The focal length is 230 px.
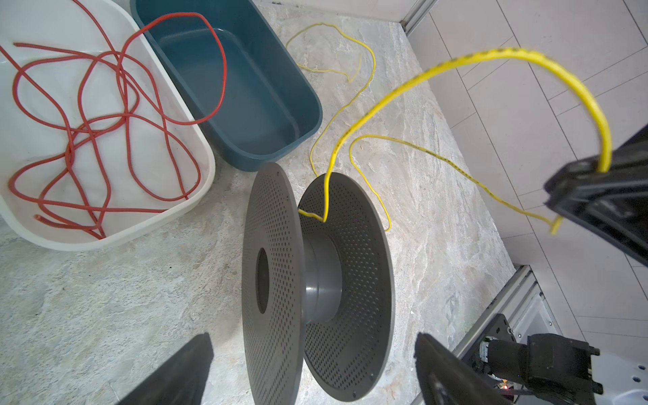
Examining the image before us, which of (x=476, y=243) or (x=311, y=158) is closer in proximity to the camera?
(x=311, y=158)

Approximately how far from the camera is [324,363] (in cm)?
19.8

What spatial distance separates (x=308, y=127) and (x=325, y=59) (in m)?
0.200

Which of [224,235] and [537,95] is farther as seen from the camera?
[537,95]

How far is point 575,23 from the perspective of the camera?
450 mm

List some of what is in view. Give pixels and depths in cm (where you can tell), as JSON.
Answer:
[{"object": "dark blue tub", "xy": [245, 154], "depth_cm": 26.7}, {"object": "yellow cable", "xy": [491, 56]}, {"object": "white tub", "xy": [196, 140], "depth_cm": 25.8}]

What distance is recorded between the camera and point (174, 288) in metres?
0.261

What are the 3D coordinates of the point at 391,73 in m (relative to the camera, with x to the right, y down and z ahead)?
(0.195, -0.330, 0.560)

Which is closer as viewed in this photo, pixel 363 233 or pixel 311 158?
pixel 363 233

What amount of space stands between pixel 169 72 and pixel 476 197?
69.0 centimetres

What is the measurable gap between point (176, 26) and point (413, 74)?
0.554 metres

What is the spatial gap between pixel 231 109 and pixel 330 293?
296 mm

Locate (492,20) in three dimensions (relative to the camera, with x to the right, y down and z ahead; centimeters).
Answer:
(42.9, -43.5, 54.0)

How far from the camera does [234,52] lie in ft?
1.219

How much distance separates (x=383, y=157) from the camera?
47.0 cm

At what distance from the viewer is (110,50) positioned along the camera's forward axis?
0.858 feet

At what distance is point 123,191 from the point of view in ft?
0.850

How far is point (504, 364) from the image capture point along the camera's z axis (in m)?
0.399
